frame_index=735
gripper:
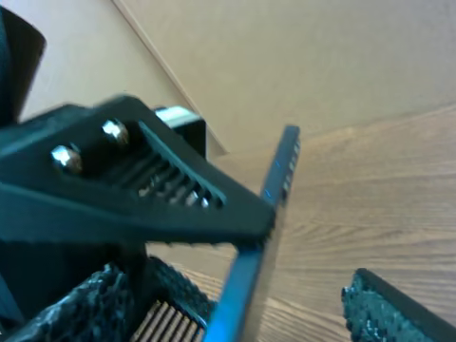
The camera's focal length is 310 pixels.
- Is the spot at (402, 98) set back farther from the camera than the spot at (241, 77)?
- Nope.
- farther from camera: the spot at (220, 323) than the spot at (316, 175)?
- Nope.
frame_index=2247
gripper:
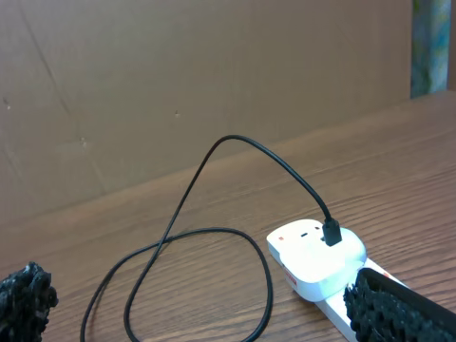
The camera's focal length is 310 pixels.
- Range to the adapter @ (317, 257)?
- About 27.4 cm.
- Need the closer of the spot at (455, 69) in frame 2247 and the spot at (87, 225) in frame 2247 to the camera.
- The spot at (87, 225) in frame 2247.
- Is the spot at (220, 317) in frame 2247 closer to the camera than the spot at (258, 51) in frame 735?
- Yep.
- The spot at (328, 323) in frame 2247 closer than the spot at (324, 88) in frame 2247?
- Yep.
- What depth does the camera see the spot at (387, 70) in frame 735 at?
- About 48.9 cm.
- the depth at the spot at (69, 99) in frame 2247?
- About 55.4 cm.
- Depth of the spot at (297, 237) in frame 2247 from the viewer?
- About 34.8 cm.
